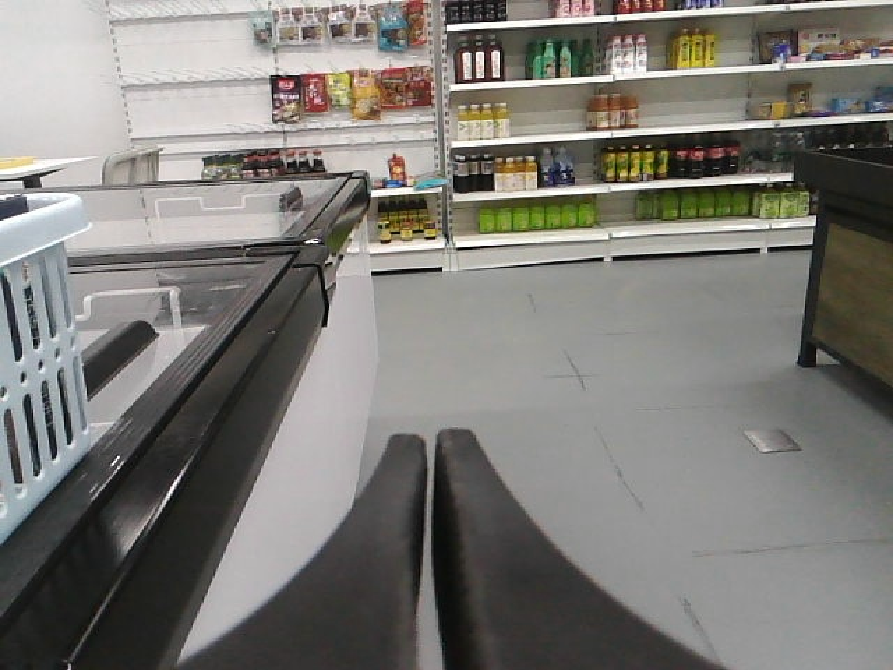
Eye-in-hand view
Operator: Operator question: is the basket to the gripper's left in this view? True or false?
Robot: True
Operator: Along the gripper's pointing direction, how far is the fingertip plane from the basket in meters?
Robot: 0.221 meters
